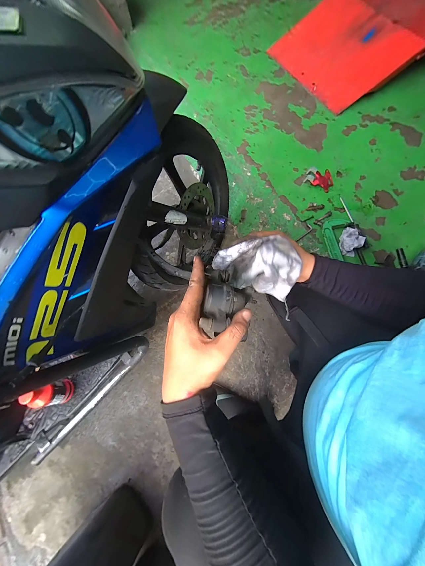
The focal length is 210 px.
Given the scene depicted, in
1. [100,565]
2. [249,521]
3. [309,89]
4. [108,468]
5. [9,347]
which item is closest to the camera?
[249,521]

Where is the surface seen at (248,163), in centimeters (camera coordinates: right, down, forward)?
(15.8, -52.2, 89.7)

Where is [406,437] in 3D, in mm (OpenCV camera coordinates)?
(160, 127, 169)

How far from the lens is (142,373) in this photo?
0.806 m

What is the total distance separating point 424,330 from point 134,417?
89.3 centimetres

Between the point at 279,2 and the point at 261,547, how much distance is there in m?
2.359

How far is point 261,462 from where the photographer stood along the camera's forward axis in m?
0.265

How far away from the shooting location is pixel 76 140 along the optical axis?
0.566 feet

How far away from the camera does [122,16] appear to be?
1.153m

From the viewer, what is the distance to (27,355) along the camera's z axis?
270 millimetres

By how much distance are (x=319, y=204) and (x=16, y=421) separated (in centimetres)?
117.2

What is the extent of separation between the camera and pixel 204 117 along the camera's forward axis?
0.990 meters

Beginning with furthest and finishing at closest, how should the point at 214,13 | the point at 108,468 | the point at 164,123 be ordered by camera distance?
the point at 214,13
the point at 108,468
the point at 164,123

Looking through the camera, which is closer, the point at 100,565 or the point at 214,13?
the point at 100,565

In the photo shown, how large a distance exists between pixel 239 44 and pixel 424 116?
3.413 feet

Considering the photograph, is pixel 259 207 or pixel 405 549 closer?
pixel 405 549

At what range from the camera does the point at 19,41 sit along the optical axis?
0.138m

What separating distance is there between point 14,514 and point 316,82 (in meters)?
2.292

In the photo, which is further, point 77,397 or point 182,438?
point 77,397

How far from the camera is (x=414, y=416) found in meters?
0.177

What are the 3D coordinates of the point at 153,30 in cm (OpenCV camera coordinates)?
(-34.4, -146.7, 119.2)

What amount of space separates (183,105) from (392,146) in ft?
3.288

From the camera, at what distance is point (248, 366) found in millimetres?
753
